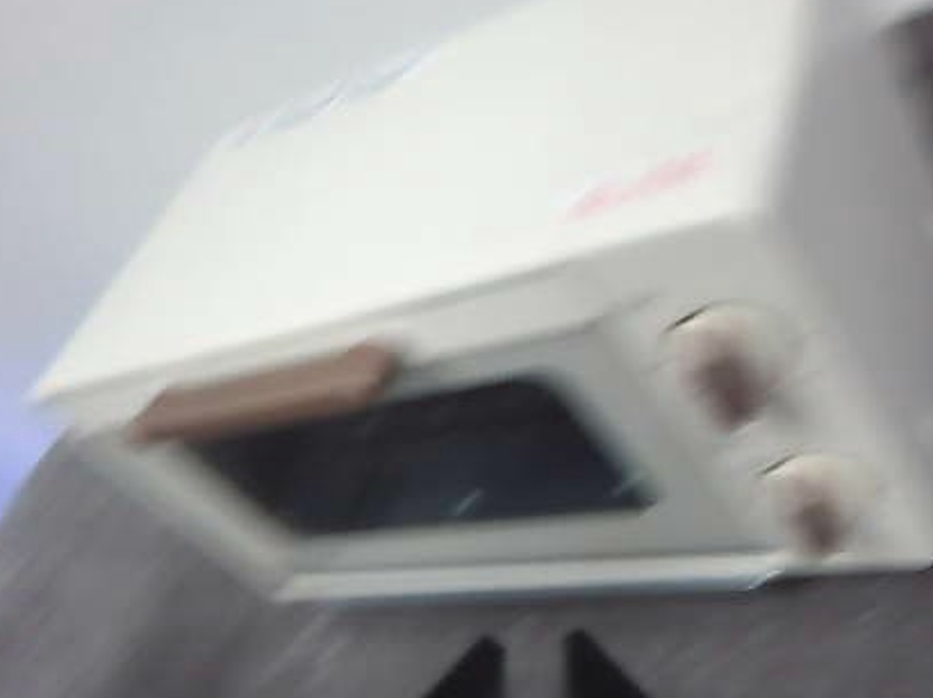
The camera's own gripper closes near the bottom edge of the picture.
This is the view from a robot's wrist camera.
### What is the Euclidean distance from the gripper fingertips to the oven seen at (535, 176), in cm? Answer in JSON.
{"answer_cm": 25}

